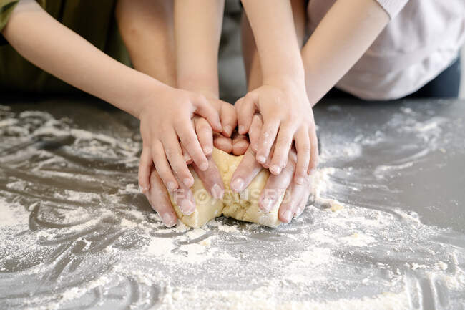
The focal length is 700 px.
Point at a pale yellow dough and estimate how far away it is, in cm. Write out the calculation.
Location: (231, 198)
Edges: (171, 197), (281, 198)
Span in the image = sqrt((281 - 171)^2 + (198 - 197)^2) = 110 px
True span ≈ 13.5 cm
Depth = focal length * true span / span in the image = 700 * 13.5 / 110 = 85.9 cm
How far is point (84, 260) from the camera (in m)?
0.80
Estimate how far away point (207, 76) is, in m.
0.96
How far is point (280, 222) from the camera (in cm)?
86.0
